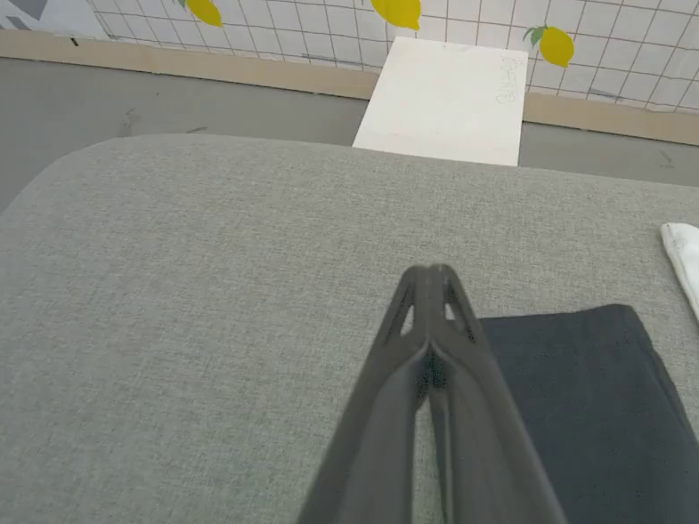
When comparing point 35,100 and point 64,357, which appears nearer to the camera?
point 64,357

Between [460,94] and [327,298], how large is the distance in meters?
0.48

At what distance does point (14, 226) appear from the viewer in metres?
0.30

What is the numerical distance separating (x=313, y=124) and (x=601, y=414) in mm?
714

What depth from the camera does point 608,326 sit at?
0.630ft

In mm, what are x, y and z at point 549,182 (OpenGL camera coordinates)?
(121, 49, -253)

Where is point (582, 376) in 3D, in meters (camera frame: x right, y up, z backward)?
(0.101, -0.050, -0.181)

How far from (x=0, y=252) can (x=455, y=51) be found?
60.6cm

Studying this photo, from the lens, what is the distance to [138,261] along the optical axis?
25.9cm

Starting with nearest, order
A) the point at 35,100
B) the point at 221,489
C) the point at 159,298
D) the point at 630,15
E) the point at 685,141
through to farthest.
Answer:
the point at 221,489 → the point at 159,298 → the point at 630,15 → the point at 685,141 → the point at 35,100

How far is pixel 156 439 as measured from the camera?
0.665ft

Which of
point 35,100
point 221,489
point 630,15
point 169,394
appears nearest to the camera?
point 221,489

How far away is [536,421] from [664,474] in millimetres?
52

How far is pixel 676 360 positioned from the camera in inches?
7.08

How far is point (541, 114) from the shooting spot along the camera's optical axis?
71.1 centimetres

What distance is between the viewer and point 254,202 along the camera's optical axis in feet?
0.88

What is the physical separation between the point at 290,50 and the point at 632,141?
0.61 metres

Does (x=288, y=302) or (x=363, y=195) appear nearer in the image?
(x=288, y=302)

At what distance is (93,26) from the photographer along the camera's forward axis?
842mm

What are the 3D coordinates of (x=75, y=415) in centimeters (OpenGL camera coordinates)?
(-12.3, -6.9, -21.6)

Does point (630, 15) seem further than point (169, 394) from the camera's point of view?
Yes

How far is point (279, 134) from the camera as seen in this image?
0.79m

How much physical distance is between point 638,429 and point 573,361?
0.04 metres
